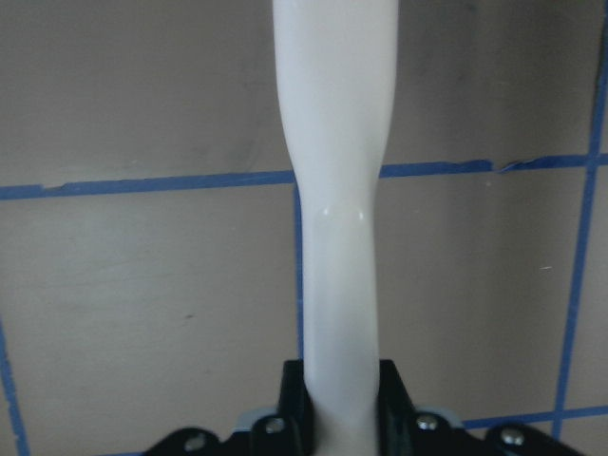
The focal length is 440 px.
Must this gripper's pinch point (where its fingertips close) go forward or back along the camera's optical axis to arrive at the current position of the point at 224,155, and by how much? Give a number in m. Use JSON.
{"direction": "forward", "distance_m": 0.170}

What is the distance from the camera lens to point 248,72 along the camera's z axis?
316mm

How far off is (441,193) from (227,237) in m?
0.173

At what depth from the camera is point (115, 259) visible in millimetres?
343

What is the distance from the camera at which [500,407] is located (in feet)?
1.330

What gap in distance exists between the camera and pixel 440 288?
0.371 m

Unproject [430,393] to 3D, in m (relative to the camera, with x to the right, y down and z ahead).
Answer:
(0.109, 0.152, 0.396)

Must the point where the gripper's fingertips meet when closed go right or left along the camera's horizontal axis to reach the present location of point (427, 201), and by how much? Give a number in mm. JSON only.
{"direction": "right", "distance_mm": 83}

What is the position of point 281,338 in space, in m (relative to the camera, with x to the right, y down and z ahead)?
(-0.024, 0.096, 0.371)

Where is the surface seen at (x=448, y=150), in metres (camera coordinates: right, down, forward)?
(0.108, -0.058, 0.342)

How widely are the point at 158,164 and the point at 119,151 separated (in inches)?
1.14

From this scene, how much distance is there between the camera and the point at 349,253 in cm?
13.3

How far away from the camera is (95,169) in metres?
0.324

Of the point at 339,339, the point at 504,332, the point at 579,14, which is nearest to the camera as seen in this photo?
the point at 339,339

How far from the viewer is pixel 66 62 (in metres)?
0.305

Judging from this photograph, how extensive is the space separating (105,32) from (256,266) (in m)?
0.200

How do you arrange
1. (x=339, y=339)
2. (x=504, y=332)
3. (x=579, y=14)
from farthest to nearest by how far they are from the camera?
(x=504, y=332), (x=579, y=14), (x=339, y=339)

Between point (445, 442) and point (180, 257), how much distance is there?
278 millimetres

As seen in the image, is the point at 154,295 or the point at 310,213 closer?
the point at 310,213

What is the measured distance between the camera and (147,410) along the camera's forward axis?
1.238 ft

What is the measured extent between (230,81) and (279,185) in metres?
0.084

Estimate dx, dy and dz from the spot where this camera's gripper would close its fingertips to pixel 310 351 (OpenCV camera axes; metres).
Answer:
(-0.011, -0.021, -0.025)

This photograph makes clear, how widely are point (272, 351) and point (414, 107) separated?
0.750ft

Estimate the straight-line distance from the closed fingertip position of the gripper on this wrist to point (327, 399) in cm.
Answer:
3.0

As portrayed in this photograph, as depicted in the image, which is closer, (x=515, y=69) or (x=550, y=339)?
(x=515, y=69)

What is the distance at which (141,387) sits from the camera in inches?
14.62

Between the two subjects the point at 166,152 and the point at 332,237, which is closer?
the point at 332,237
